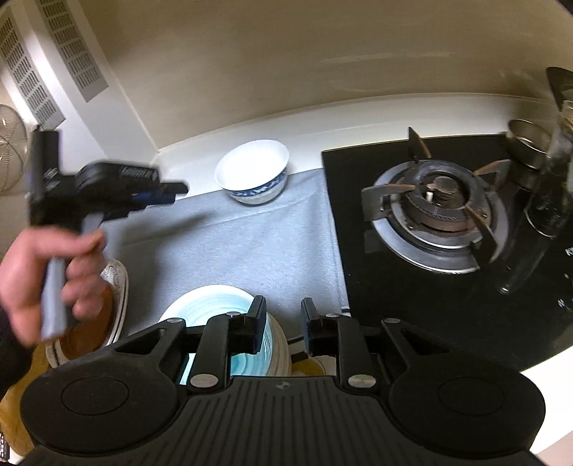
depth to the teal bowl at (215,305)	25.1 cm.
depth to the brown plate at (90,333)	32.0 cm.
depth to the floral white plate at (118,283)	36.0 cm.
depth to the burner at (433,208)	28.0 cm.
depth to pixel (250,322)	9.9 cm.
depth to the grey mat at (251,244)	37.0 cm.
